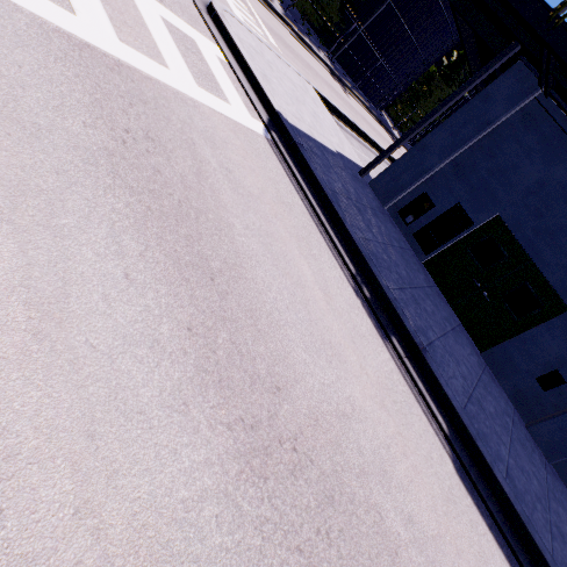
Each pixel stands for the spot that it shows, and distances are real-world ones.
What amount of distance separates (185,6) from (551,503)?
13.1 meters

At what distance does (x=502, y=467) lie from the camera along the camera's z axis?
6.27m

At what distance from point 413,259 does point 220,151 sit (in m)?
6.58

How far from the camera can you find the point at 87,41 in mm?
4666

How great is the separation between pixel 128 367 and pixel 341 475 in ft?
7.53

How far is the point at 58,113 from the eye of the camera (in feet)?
11.8

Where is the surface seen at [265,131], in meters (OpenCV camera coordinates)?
(-0.35, -3.15, 7.72)

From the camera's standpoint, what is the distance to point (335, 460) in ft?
12.1

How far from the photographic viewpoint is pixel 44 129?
3.37m

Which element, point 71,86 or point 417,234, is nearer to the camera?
point 71,86

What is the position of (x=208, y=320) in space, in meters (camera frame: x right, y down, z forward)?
(-0.68, 0.34, 3.52)

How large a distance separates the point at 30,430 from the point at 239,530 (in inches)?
58.3

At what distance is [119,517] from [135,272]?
5.82ft

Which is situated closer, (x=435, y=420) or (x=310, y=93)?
(x=435, y=420)

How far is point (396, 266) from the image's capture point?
8461mm

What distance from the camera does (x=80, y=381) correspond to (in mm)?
2425

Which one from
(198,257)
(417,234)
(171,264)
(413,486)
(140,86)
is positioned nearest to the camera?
(171,264)

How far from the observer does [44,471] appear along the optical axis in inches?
80.8

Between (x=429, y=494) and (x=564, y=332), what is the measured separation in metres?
6.74

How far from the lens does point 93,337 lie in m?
2.64

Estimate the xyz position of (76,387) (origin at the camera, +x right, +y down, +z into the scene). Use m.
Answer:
(-1.26, 0.63, 2.39)

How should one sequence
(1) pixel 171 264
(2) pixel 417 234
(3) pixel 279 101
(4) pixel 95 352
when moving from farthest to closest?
1. (2) pixel 417 234
2. (3) pixel 279 101
3. (1) pixel 171 264
4. (4) pixel 95 352

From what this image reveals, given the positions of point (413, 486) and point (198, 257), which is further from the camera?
point (413, 486)
